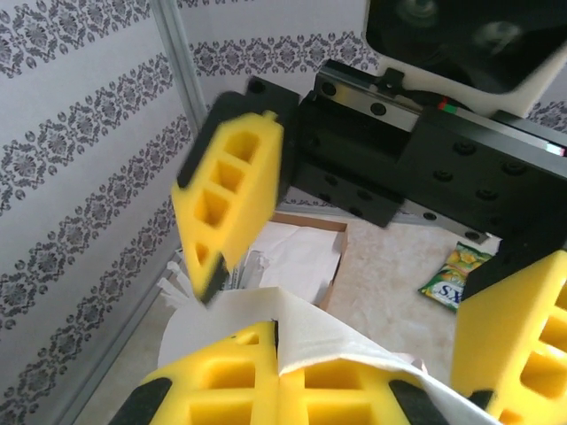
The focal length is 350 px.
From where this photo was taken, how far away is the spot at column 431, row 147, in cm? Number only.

11.9

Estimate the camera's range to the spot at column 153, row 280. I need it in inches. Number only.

29.7

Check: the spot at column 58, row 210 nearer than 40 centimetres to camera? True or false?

False.

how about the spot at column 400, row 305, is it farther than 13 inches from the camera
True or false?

True.

